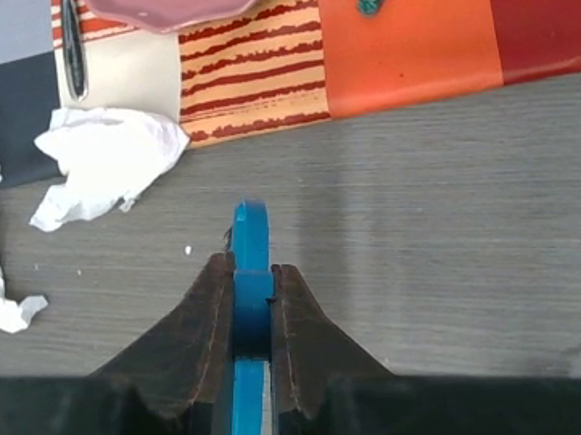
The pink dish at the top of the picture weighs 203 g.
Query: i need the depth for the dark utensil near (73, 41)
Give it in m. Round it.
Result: 0.41 meters
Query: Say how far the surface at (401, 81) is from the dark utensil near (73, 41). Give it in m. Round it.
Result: 0.22 meters
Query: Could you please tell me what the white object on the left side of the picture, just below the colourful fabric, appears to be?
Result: It appears to be a crumpled piece of white tissue or paper.
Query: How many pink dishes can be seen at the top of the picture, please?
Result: One pink dish.
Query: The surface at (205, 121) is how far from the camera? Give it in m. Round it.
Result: 0.37 meters
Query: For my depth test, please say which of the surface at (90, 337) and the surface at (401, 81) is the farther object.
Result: The surface at (90, 337)
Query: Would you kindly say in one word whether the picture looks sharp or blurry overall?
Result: Blurry
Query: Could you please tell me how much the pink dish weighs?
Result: The pink dish weighs 203 g.
